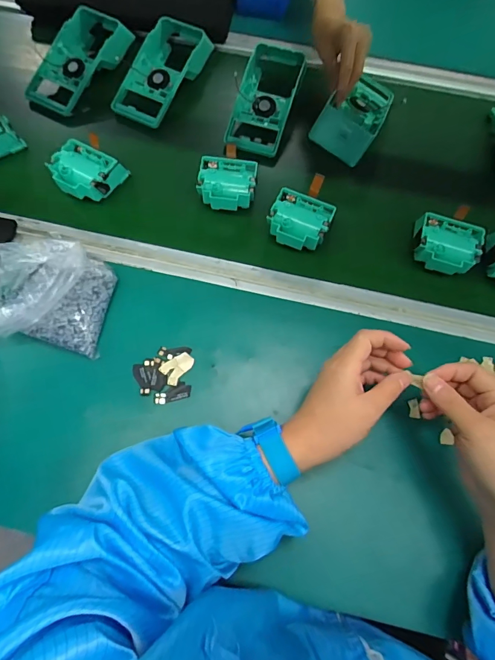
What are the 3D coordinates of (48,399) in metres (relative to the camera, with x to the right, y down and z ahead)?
(-0.215, 0.075, 0.426)

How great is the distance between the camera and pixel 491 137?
59.6 cm

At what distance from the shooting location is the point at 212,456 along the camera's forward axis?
340 mm

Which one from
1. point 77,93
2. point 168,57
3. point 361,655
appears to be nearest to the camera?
point 361,655

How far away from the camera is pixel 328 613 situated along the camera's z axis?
37.8 centimetres

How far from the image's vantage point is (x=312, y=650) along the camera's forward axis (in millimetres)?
300

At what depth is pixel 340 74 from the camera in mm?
527

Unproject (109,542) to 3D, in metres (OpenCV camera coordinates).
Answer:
(-0.102, 0.158, 0.294)

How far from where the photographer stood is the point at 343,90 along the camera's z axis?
0.537 m

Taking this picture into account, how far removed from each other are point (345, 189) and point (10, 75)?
0.568 m

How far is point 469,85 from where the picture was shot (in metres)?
0.637

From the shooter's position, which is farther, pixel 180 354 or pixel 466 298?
pixel 466 298

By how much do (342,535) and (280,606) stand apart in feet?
0.304

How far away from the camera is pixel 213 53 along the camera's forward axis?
64.5cm

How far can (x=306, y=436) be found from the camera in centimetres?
34.4

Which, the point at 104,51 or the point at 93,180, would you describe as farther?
the point at 104,51

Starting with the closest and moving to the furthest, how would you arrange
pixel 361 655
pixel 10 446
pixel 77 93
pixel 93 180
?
pixel 361 655 < pixel 10 446 < pixel 93 180 < pixel 77 93

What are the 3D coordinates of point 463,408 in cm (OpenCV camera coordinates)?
(18.9, 6.8, 34.5)

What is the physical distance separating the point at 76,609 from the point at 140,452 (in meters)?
0.148

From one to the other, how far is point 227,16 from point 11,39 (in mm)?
366

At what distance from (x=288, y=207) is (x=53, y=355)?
32.9 cm

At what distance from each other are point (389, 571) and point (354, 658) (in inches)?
5.07
